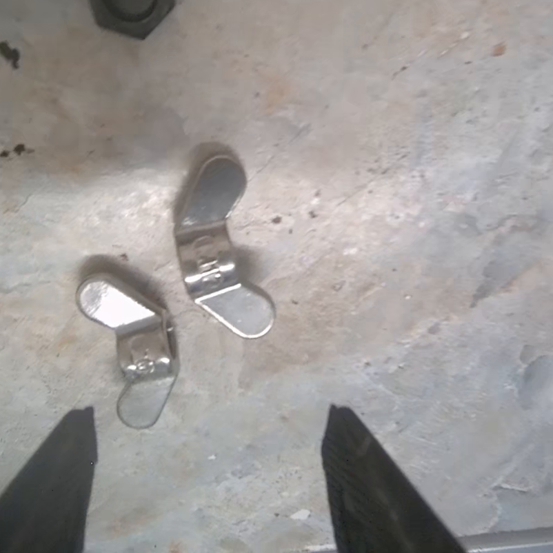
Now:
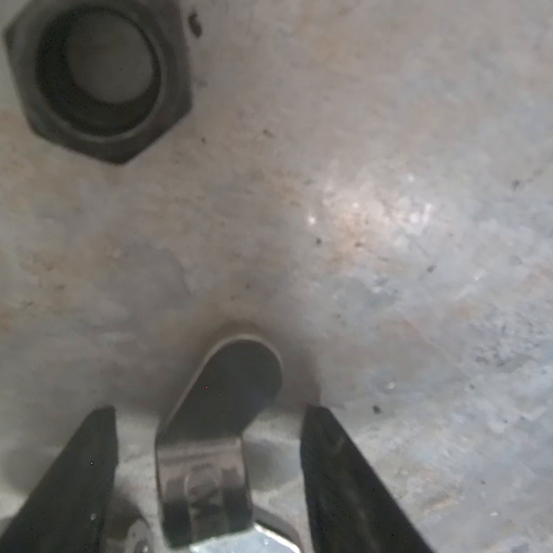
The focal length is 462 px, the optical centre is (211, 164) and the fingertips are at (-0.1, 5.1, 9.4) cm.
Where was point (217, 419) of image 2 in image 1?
[210, 209]
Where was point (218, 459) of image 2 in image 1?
[214, 238]
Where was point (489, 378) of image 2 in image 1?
[379, 184]
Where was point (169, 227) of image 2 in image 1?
[170, 92]
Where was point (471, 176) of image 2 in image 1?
[338, 44]
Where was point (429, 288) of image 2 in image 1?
[329, 121]
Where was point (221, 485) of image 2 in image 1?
[218, 257]
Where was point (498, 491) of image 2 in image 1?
[406, 276]
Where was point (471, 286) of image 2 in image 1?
[353, 117]
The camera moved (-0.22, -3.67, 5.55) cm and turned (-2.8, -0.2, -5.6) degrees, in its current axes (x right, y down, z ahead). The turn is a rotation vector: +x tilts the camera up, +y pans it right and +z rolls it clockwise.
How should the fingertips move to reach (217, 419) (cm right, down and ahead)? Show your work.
Same point in image 1: (210, 209)
Lens distortion: small
Corrected for the turn = (210, 209) rotated by (2.8, 0.2, 5.6) degrees = (208, 186)
Disparity in y = 186 - 419 = -233 px
Pixels from centre = 186 - 164 = 22 px
Depth = (focal length × move down - pixels from centre × move ahead) / disparity = (462 × (-3.67) - 22 × 5.55) / (-233) = (-1695.54 - 122.1) / (-233) = -1817.64 / (-233) = 7.8 cm
Right of the camera ≈ 0.1 cm
Down from the camera ≈ 4.0 cm
From the fingertips = (right, down, depth) - fingertips = (0.1, 4.0, 7.8) - (-0.1, 5.1, 9.4) = (0.2, -1.1, -1.6) cm
Between the fingers? maybe
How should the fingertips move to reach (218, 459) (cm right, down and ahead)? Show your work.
Same point in image 1: (214, 238)
Lens distortion: small
Corrected for the turn = (214, 238) rotated by (2.8, 0.2, 5.6) degrees = (209, 215)
Disparity in y = 215 - 459 = -244 px
Pixels from centre = 215 - 164 = 51 px
Depth = (focal length × move down - pixels from centre × move ahead) / disparity = (462 × (-3.67) - 51 × 5.55) / (-244) = (-1695.54 - 283.05) / (-244) = -1978.59 / (-244) = 8.1 cm
Right of the camera ≈ 0.1 cm
Down from the camera ≈ 4.8 cm
From the fingertips = (right, down, depth) - fingertips = (0.1, 4.8, 8.1) - (-0.1, 5.1, 9.4) = (0.2, -0.3, -1.3) cm
Between the fingers? yes
